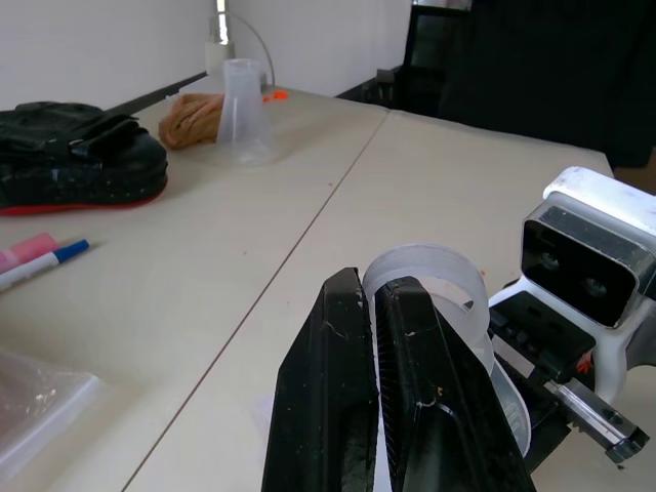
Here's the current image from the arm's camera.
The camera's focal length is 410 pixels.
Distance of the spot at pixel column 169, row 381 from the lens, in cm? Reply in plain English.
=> I'd say 29.8 cm.
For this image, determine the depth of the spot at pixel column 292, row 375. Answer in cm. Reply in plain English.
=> Depth: 6.7 cm.
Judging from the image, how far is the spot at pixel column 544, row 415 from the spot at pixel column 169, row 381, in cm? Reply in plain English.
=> They're about 25.2 cm apart.
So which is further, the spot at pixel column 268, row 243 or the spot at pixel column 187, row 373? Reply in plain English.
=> The spot at pixel column 268, row 243 is further.
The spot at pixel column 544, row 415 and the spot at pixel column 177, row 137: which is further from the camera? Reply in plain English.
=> the spot at pixel column 177, row 137
